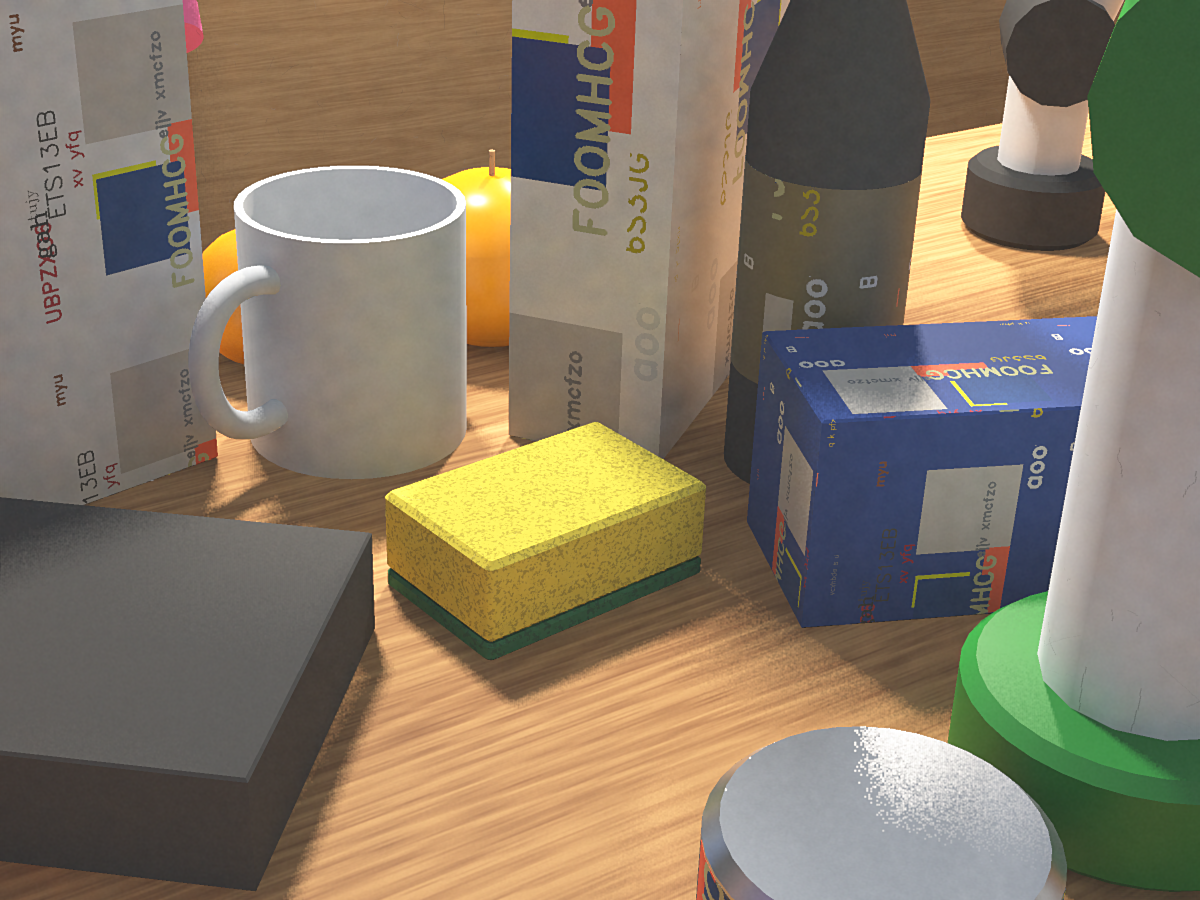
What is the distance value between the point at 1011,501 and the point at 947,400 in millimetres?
39

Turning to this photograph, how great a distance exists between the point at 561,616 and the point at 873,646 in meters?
0.097

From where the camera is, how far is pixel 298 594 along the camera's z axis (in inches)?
19.18

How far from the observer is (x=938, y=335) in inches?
22.40

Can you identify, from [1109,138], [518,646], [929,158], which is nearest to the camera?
[1109,138]

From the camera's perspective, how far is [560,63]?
1.911 feet

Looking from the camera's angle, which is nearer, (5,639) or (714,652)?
(5,639)

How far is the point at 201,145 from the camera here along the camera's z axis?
3.484 ft

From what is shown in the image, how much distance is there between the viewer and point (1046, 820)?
16.25 inches

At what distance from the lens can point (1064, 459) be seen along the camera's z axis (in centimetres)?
53.2

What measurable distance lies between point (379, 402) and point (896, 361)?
181mm

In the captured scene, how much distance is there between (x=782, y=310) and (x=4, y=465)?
263mm

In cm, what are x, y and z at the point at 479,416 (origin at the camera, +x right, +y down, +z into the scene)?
(-4.6, -1.3, 66.9)

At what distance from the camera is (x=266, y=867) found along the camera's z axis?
0.437 metres

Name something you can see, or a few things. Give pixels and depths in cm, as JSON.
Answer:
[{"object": "mug", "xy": [343, 322], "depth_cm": 59.3}, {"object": "sponge", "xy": [543, 537], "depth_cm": 52.1}]

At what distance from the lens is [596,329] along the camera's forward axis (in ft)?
2.037

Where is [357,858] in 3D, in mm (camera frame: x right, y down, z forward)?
(-62, 104, 443)

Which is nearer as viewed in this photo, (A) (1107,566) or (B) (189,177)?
(A) (1107,566)
